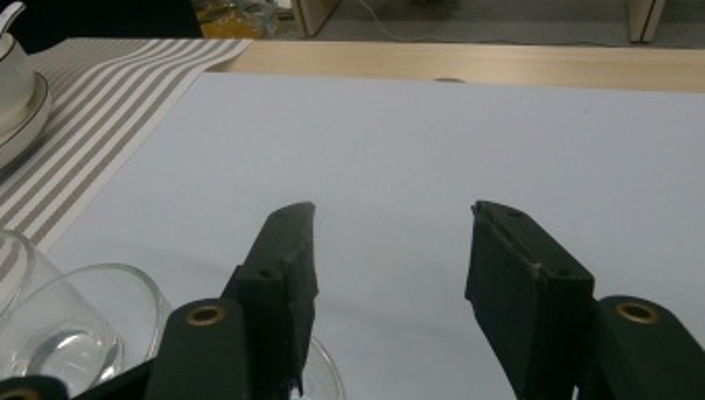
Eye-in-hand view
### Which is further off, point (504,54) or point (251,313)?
point (504,54)

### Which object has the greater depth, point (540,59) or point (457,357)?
point (540,59)

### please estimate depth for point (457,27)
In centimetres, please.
176.4

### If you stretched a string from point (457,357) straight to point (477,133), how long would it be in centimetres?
16.8

